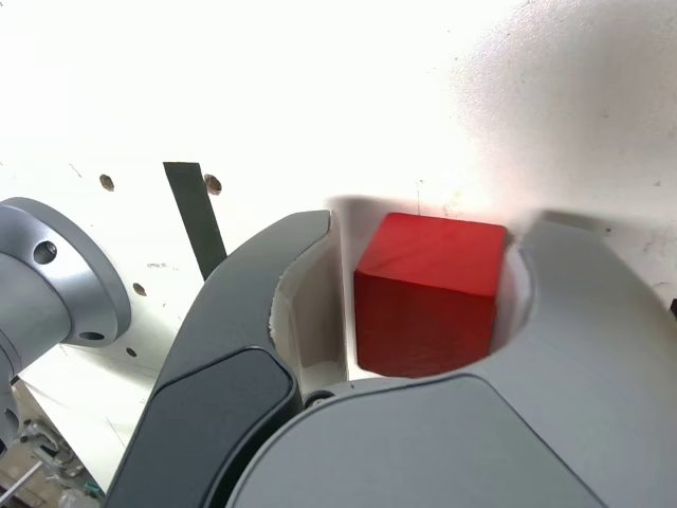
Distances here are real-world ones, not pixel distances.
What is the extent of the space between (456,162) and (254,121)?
75 millimetres

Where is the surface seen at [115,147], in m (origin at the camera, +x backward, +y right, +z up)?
(-0.187, -0.100, 0.049)

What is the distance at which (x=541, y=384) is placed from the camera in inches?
2.33

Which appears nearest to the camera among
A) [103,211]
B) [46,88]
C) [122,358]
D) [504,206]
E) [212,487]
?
[212,487]

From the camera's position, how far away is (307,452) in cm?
5.5

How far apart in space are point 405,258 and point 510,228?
4.2 centimetres

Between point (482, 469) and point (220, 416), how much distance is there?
0.038m

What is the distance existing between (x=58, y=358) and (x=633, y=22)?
0.410 m

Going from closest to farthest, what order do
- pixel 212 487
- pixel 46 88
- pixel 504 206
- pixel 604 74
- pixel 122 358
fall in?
pixel 212 487 < pixel 604 74 < pixel 504 206 < pixel 46 88 < pixel 122 358

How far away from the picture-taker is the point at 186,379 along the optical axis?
7.0 centimetres

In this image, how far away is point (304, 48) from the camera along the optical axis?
0.433 ft

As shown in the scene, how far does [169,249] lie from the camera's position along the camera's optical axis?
0.209 metres

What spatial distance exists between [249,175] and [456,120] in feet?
0.272

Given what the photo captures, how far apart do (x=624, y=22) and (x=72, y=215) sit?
0.252 metres

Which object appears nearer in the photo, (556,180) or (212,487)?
(212,487)

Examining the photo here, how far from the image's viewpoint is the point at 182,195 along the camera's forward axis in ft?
0.611

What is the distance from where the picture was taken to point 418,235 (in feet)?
0.439

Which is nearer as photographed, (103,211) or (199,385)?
(199,385)

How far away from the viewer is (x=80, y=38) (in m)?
0.163

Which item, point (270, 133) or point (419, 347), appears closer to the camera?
point (419, 347)

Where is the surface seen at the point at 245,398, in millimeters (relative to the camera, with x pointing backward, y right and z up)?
(-66, -14, -23)

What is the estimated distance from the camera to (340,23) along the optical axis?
124 mm

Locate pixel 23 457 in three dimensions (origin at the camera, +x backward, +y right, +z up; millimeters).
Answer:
(-3071, -2338, -1522)
